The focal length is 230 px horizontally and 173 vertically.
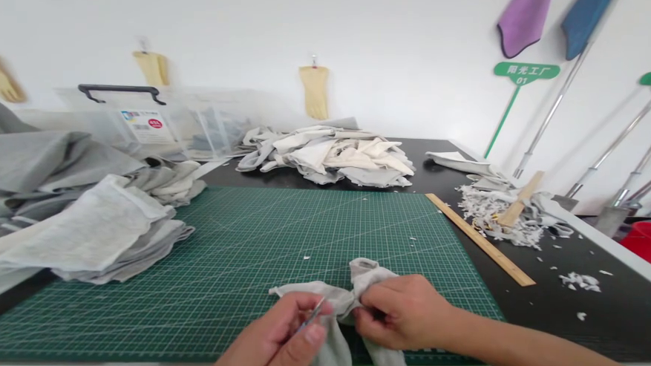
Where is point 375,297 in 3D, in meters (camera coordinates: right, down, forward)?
(0.049, 0.149, 0.210)

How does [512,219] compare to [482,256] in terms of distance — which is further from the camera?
[512,219]

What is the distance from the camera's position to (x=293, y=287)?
305 millimetres

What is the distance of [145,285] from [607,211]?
216.2cm

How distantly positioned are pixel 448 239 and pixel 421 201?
0.169m

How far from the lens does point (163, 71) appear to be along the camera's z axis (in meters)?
1.301

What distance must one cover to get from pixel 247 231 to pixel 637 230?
7.647 ft

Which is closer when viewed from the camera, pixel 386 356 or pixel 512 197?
pixel 386 356

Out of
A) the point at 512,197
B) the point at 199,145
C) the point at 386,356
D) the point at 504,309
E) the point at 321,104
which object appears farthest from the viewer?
the point at 321,104

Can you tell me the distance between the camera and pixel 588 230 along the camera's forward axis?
0.415 meters

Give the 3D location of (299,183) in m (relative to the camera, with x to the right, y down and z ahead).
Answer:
(-0.081, 0.004, 0.798)

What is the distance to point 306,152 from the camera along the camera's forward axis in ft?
2.368

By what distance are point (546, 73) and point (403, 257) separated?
4.626 ft

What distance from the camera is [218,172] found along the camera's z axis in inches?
42.72

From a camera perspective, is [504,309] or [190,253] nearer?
[504,309]

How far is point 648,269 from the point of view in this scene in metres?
0.306

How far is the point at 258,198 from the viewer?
0.608 m

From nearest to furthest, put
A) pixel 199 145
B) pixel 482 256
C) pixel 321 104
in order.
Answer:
pixel 482 256 < pixel 199 145 < pixel 321 104

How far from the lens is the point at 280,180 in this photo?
807 millimetres

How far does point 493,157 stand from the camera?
1228 mm

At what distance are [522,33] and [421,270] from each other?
1340 millimetres

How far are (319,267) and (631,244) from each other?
221.8 cm

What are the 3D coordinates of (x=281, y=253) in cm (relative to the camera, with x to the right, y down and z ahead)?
(-7.2, 16.1, 40.3)
